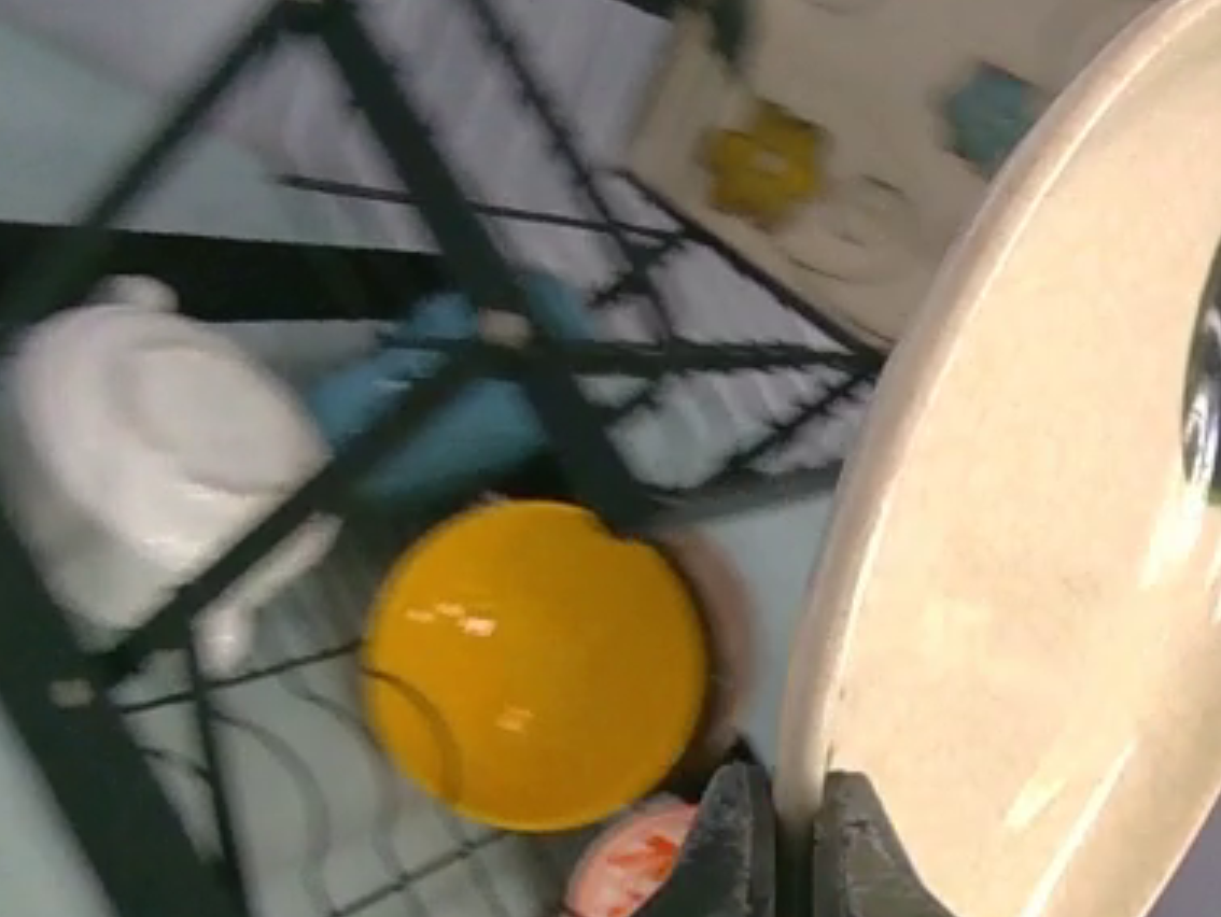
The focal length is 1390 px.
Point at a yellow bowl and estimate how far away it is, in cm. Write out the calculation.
Pixel: (534, 663)
Edge pixels: (386, 586), (683, 750)
Size in the image = √((683 - 386)² + (750 - 586)²) = 339 px
Real size ≈ 13.1 cm
Distance from the camera = focal length × real size / size in the image = 1390 × 13.1 / 339 = 53.7 cm
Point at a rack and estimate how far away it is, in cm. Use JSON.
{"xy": [334, 915], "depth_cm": 45.8}
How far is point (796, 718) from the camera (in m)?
0.124
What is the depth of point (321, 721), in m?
0.504
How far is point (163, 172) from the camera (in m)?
0.348
